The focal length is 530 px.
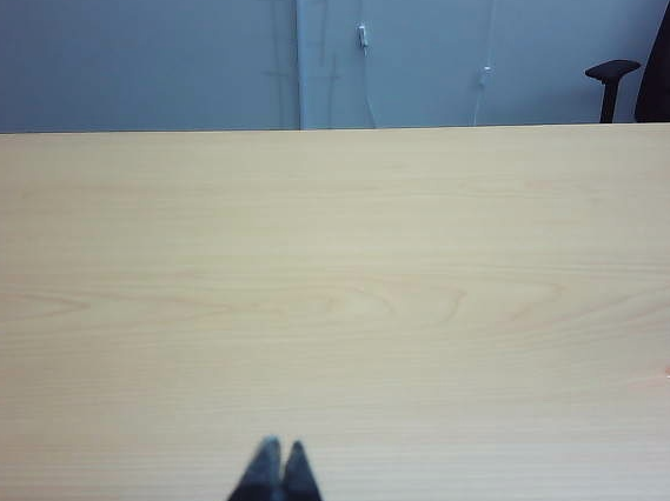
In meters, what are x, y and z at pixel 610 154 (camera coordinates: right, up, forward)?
(0.312, 0.109, 0.607)

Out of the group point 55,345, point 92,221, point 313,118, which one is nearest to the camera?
point 55,345

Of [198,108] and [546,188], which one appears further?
[198,108]

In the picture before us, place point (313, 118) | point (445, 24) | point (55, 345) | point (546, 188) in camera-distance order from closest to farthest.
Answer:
point (55, 345), point (546, 188), point (445, 24), point (313, 118)

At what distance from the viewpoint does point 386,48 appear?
5.504 feet

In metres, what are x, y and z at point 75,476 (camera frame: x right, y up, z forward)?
(-0.124, -0.109, 0.258)

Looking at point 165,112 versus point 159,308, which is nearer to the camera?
point 159,308

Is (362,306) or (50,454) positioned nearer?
(50,454)

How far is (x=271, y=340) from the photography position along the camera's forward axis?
0.340 metres

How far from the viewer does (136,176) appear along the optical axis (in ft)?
1.853

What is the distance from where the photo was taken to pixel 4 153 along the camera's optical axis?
62.3cm

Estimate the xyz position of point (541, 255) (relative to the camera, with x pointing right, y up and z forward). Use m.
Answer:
(0.163, -0.004, 0.423)

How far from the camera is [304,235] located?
45.5 centimetres

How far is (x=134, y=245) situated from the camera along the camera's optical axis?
1.452ft

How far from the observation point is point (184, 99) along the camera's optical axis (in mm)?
1731

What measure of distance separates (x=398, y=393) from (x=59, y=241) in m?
0.315

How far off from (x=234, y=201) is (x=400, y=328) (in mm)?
236

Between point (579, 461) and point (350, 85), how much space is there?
5.272 ft

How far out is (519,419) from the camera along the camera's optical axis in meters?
0.286

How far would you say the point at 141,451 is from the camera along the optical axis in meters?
0.271

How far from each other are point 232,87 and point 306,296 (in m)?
1.486

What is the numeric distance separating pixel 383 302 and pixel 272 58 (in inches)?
58.15

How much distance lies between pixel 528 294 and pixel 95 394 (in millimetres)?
286
